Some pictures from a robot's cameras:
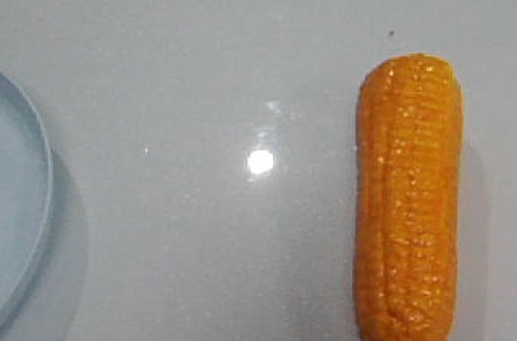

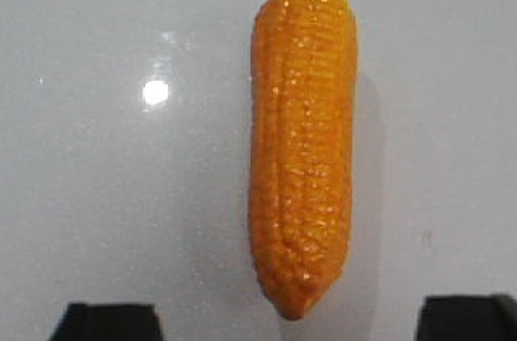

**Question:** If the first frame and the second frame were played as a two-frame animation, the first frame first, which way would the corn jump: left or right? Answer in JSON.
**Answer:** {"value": "left"}

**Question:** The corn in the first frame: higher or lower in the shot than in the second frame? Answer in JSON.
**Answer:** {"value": "lower"}

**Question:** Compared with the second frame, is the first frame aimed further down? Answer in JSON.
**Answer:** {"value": "no"}

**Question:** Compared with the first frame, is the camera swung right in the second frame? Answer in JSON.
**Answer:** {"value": "yes"}

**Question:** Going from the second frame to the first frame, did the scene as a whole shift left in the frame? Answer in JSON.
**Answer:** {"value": "no"}

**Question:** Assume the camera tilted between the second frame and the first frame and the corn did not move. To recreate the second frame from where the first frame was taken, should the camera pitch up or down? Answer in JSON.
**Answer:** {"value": "down"}

